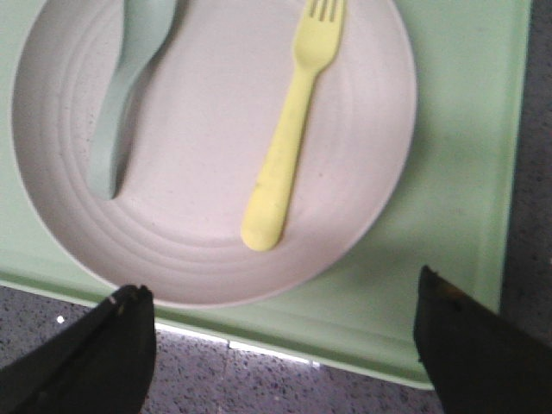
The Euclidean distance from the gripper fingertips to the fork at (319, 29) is 19 cm.
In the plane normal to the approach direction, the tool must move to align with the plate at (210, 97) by 4 cm to the left and 4 cm up.
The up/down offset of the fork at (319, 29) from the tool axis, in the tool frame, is 7 cm up.
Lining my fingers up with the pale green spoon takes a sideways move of 8 cm to the left.
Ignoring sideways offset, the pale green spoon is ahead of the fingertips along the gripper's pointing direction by 19 cm.
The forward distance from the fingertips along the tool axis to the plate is 16 cm.
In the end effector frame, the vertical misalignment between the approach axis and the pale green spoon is 8 cm up.
